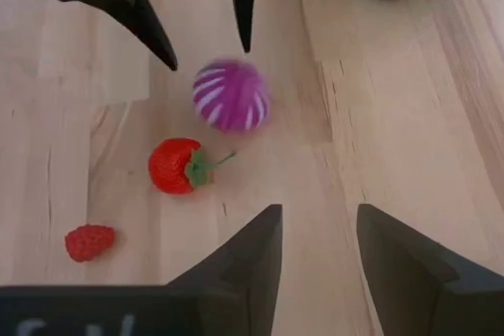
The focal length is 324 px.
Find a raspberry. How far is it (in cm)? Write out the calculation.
Position in the image: (90, 242)
Endpoints: (84, 224), (99, 256)
Apparent size = sqrt((99 - 84)**2 + (256 - 224)**2) = 35 px
Physical size ~ 2.3 cm
Depth = focal length * physical size / apparent size = 324 * 2.3 / 35 = 21.3 cm
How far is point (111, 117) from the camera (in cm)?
25.2
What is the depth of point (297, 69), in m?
0.269
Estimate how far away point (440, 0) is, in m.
0.297
